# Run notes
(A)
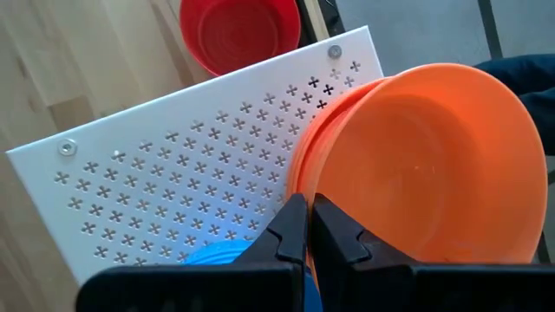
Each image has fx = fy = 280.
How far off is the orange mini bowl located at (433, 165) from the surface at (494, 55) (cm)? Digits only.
160.6

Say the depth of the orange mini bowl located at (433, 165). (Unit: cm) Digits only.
16.2

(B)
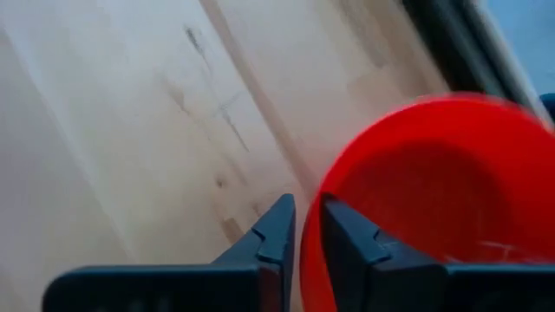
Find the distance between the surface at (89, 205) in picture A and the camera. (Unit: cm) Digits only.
16.4

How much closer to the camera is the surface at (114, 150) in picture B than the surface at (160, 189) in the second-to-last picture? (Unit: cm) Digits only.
4.2

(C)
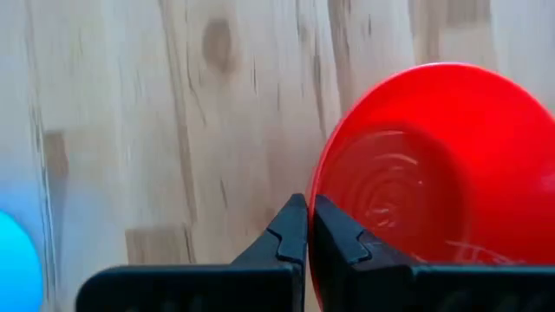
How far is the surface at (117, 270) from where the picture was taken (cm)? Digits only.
3.5

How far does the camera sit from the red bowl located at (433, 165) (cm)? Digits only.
14.1

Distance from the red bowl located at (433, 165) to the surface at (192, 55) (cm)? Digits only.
14.3

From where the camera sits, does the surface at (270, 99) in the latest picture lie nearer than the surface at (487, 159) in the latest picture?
no

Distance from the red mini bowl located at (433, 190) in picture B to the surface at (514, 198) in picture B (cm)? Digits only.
3.2

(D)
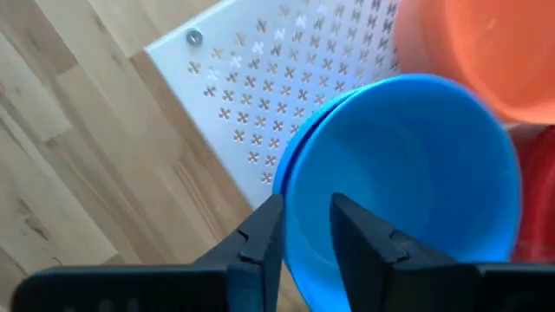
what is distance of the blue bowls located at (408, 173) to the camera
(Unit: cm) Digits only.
17.6

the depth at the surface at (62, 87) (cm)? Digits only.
29.5

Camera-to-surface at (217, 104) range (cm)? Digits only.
17.6

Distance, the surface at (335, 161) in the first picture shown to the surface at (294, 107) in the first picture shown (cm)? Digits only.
6.2

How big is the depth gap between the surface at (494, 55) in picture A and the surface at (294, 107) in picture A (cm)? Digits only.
116.8

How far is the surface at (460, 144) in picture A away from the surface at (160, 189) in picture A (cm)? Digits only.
17.7

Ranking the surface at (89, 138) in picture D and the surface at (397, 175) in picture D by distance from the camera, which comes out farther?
surface at (89, 138) in picture D

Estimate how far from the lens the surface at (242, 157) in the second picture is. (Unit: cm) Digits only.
13.9

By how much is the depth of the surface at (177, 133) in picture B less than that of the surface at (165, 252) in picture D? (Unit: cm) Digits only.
20.1

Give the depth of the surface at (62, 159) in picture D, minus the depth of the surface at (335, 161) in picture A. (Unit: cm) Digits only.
15.9

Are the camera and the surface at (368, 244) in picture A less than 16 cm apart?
yes

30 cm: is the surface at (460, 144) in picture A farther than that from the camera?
no

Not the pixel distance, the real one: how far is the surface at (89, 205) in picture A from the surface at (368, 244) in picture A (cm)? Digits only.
16.6

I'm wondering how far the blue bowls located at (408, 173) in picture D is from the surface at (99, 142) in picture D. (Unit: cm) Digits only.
31.1

